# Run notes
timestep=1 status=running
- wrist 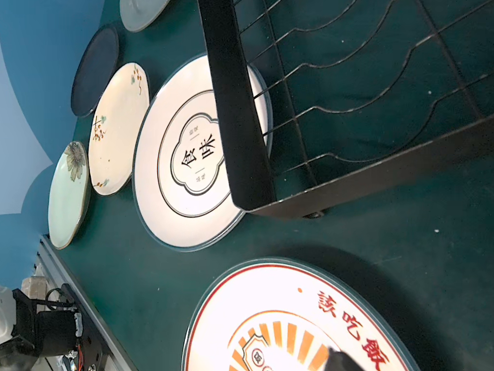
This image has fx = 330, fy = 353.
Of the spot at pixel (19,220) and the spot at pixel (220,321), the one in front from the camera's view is the spot at pixel (220,321).
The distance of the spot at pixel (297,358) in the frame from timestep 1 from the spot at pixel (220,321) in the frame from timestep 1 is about 74 mm.
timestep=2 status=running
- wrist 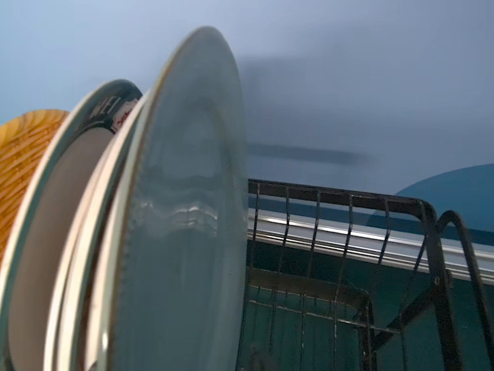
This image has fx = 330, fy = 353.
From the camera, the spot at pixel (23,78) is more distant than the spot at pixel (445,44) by 74 mm.
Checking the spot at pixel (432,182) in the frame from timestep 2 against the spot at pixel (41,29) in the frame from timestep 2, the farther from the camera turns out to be the spot at pixel (432,182) in the frame from timestep 2.
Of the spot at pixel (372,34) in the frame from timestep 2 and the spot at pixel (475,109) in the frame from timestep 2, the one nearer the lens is the spot at pixel (372,34) in the frame from timestep 2.
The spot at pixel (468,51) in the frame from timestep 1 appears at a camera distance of 225 mm.
